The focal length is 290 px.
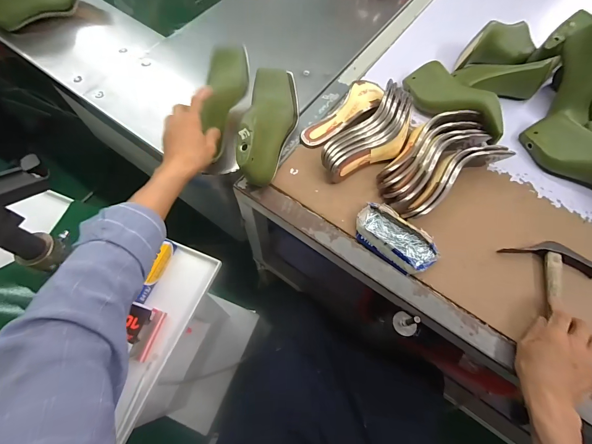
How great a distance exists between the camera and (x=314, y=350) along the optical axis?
660mm

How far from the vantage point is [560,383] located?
0.361m

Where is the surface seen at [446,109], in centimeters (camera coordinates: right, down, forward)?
(29.5, -22.0, 57.7)

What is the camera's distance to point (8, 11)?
0.662m

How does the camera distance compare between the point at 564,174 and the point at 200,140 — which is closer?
the point at 200,140

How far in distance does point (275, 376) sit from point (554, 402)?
18.68 inches

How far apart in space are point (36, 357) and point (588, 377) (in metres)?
0.598

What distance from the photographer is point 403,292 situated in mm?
455

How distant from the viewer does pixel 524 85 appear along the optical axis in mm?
626

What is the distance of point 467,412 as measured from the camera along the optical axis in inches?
28.06

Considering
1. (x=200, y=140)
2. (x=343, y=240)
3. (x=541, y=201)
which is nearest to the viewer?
(x=200, y=140)

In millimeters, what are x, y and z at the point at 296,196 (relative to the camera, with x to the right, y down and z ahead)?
(2, -46, 522)

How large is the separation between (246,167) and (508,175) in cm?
49.5

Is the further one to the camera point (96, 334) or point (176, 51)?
point (176, 51)

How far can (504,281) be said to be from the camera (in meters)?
0.480

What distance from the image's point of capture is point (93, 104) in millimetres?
609

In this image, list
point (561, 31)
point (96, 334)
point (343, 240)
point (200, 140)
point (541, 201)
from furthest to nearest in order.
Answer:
point (561, 31), point (541, 201), point (343, 240), point (200, 140), point (96, 334)

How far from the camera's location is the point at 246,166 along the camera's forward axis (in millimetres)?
466

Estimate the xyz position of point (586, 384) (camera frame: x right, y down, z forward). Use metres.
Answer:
(0.368, 0.205, 0.373)

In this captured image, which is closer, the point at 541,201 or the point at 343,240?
the point at 343,240

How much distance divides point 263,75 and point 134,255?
1.327ft

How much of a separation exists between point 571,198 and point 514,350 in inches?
12.68

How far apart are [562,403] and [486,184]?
13.67 inches
